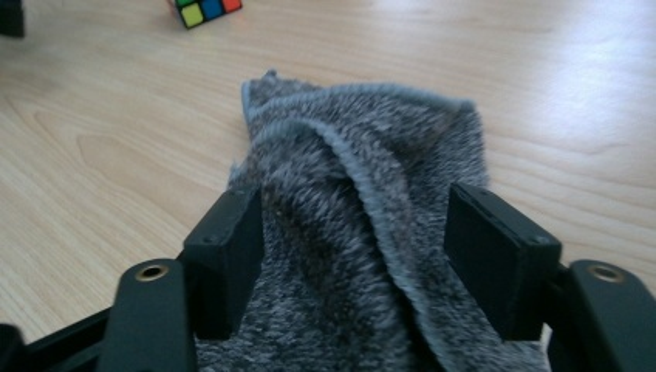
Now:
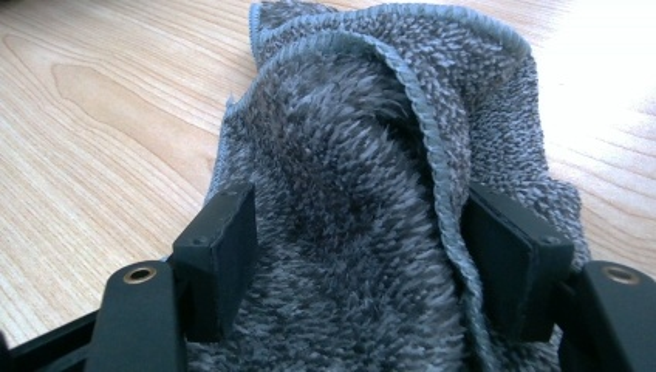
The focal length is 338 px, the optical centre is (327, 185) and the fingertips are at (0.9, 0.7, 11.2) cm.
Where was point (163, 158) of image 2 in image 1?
[174, 215]
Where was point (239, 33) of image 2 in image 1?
[235, 99]
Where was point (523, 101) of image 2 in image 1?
[471, 151]
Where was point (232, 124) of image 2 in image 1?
[236, 185]
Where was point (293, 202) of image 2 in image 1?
[285, 249]
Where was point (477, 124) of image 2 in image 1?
[435, 172]
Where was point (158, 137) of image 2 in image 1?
[170, 196]
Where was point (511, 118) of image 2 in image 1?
[462, 166]
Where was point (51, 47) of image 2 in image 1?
[76, 120]
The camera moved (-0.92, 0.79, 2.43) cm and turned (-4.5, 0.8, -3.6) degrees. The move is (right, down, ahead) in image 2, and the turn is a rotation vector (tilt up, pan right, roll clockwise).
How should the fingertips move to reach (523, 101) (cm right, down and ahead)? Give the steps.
In image 1: (471, 151)
Lens distortion: small
Corrected for the turn = (471, 151) rotated by (4.5, -0.8, 3.6) degrees = (470, 133)
Shift in x = 470 − 523 = -53 px
Pixels from centre = 470 − 327 = 143 px
Depth = (focal length × move right − pixels from centre × move ahead) / shift = (338 × (-0.92) − 143 × 2.43) / (-53) = (-310.96 − 347.49) / (-53) = -658.45 / (-53) = 12.4 cm
Right of the camera = (x − centre x) × depth / focal length = (523 − 327) × 12.4 / 338 = 7.2 cm
Down from the camera = (y − centre y) × depth / focal length = (101 − 185) × 12.4 / 338 = -3.1 cm
Offset = (right, down, depth) − fingertips = (7.2, -3.1, 12.4) − (0.9, 0.7, 11.2) = (6.3, -3.8, 1.2) cm
Would the fingertips close on that exact spot? no
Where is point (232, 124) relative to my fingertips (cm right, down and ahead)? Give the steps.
In image 1: (236, 185)
Lens distortion: small
Corrected for the turn = (236, 185) rotated by (4.5, -0.8, 3.6) degrees = (232, 152)
Shift in y = 152 − 124 = 28 px
Pixels from centre = 152 − 185 = -33 px
Depth = (focal length × move down − pixels from centre × move ahead) / shift = (338 × 0.79 − (-33) × 2.43) / 28 = (267.02 − (-80.19)) / 28 = 347.21 / 28 = 12.4 cm
Right of the camera = (x − centre x) × depth / focal length = (232 − 327) × 12.4 / 338 = -3.5 cm
Down from the camera = (y − centre y) × depth / focal length = (124 − 185) × 12.4 / 338 = -2.2 cm
Offset = (right, down, depth) − fingertips = (-3.5, -2.2, 12.4) − (0.9, 0.7, 11.2) = (-4.4, -2.9, 1.2) cm
Would the fingertips close on that exact spot? no
